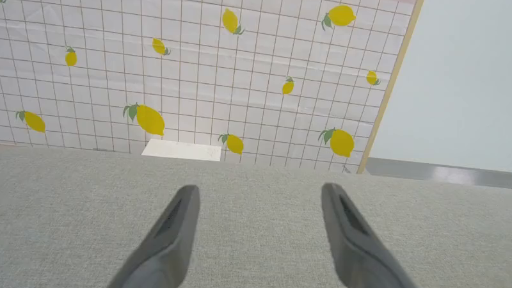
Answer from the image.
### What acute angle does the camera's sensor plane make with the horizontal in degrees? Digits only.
64

